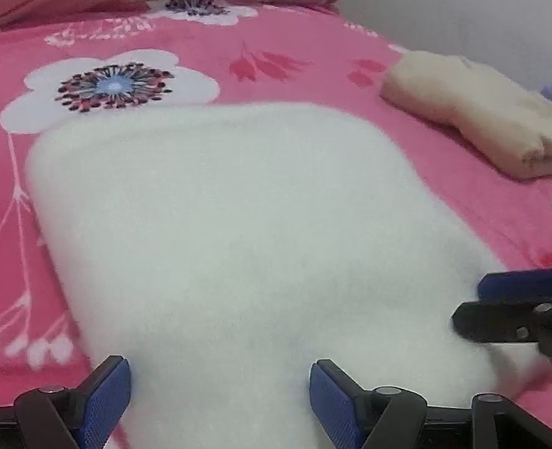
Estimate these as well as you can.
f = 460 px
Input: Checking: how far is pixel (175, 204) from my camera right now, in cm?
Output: 21.5 cm
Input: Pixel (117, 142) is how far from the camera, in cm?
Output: 25.3 cm
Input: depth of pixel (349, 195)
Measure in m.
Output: 0.234 m
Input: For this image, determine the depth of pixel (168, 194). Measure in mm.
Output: 222 mm
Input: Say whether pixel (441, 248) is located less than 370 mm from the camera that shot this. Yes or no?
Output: yes
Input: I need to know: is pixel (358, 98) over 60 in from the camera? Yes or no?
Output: no
